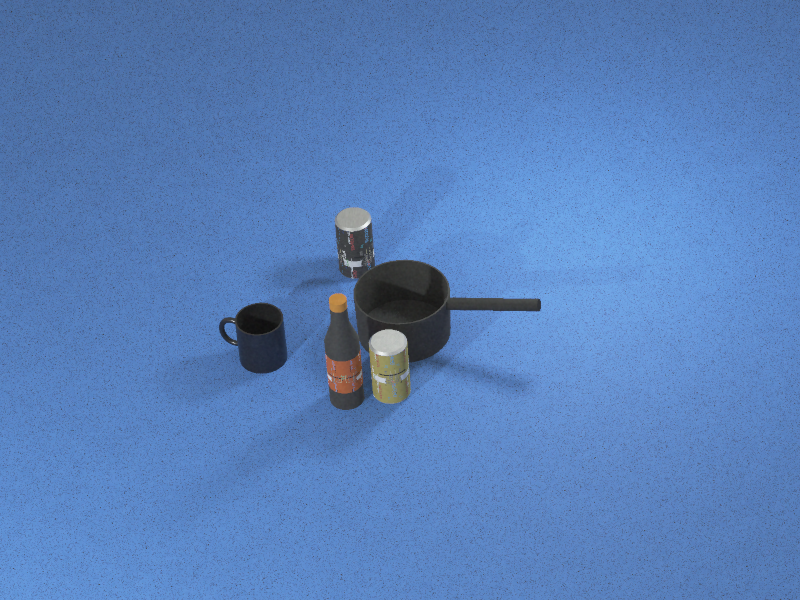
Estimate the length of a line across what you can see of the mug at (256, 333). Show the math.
Actual size: about 12.2 cm
Endpoints: (243, 308), (276, 369)
Size in pixels = sqrt((276 - 243)^2 + (369 - 308)^2) = 69 px
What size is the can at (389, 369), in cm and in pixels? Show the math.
Actual size: about 13.1 cm
Endpoints: (387, 330), (392, 403)
Size in pixels = sqrt((392 - 387)^2 + (403 - 330)^2) = 73 px
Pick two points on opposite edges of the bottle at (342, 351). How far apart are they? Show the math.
Actual size: about 5.8 cm
Endpoints: (325, 353), (359, 350)
Size in pixels = sqrt((359 - 325)^2 + (353 - 350)^2) = 34 px
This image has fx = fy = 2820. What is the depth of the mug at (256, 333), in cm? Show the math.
Depth = focal length * actual size / size in pixels = 2820 * 12.2 / 69 = 498.6 cm
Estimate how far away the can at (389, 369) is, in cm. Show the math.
Depth = focal length * actual size / size in pixels = 2820 * 13.1 / 73 = 506.1 cm
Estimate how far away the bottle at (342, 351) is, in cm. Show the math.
Depth = focal length * actual size / size in pixels = 2820 * 5.8 / 34 = 481.1 cm
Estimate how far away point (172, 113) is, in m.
5.522
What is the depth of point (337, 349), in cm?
478.3
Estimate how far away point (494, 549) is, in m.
4.614
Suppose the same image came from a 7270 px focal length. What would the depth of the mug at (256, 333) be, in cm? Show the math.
Depth = focal length * actual size / size in pixels = 7270 * 12.2 / 69 = 1285.4 cm
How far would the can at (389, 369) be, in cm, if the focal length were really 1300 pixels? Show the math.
Depth = focal length * actual size / size in pixels = 1300 * 13.1 / 73 = 233.3 cm
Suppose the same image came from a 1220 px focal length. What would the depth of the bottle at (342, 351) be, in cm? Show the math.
Depth = focal length * actual size / size in pixels = 1220 * 5.8 / 34 = 208.1 cm
